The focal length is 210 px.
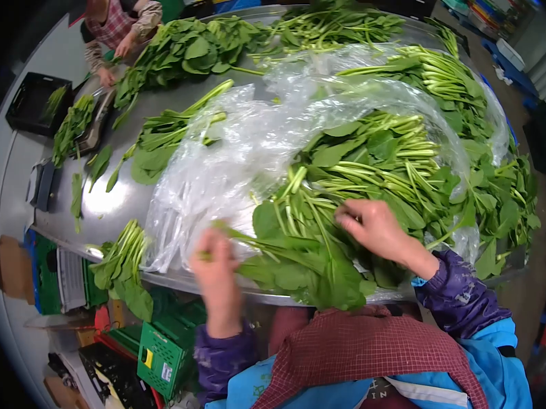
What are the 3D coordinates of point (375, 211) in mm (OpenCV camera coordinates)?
(135, 9, 257)

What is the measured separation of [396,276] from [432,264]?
14.5cm

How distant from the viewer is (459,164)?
0.334 metres

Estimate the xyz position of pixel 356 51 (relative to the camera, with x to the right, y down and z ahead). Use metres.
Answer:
(0.256, -0.502, 0.512)

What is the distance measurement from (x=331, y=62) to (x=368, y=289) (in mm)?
623

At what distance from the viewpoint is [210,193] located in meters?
0.425

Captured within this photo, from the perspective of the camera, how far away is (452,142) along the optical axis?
0.327m

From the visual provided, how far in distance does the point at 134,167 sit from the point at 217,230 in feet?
1.376

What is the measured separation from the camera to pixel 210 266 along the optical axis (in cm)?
25.2

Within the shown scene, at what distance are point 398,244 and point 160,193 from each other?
0.491 meters

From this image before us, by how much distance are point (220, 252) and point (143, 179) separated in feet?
1.395

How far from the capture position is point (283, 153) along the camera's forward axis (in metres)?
0.412

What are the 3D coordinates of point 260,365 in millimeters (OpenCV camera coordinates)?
(-21, 202, 208)

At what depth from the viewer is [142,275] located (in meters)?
0.454

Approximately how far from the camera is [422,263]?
221 millimetres

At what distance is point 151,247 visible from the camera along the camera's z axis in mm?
456

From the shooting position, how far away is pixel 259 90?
0.575 m
